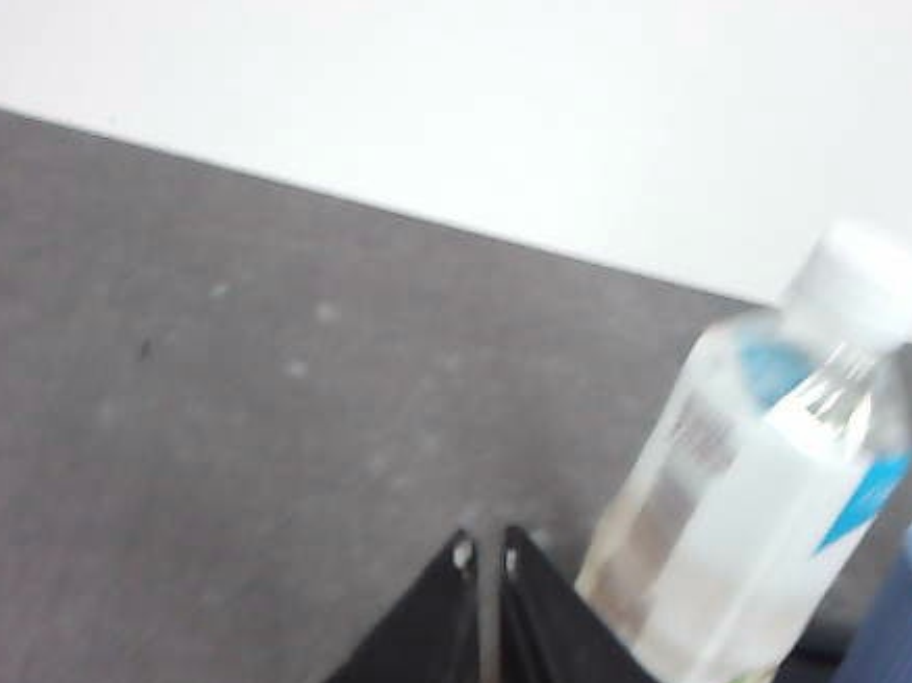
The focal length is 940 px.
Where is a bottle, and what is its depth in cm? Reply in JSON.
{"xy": [773, 459], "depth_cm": 23.0}
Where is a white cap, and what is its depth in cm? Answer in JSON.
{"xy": [860, 282], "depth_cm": 23.0}
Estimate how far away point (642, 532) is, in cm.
25.7
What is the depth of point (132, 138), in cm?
68.4
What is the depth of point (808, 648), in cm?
44.6
